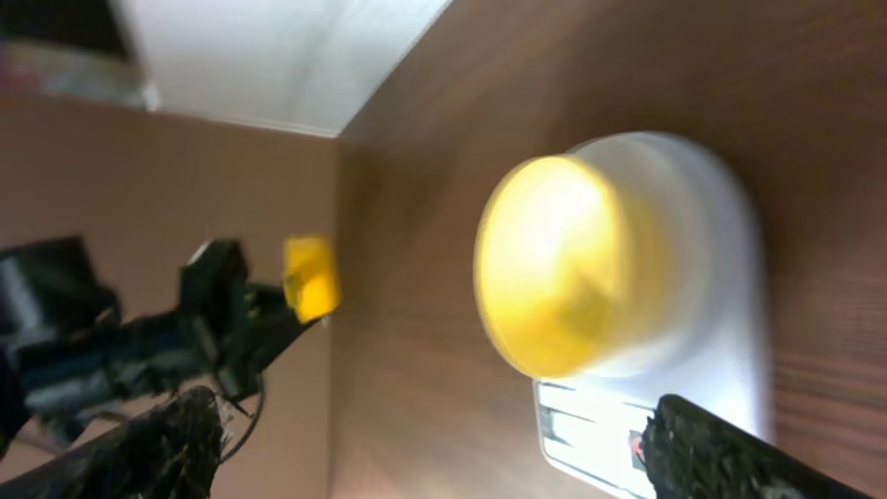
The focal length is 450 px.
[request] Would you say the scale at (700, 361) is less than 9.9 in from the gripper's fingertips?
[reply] yes
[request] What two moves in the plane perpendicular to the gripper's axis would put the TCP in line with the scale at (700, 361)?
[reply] right 5.1 in and down 2.8 in
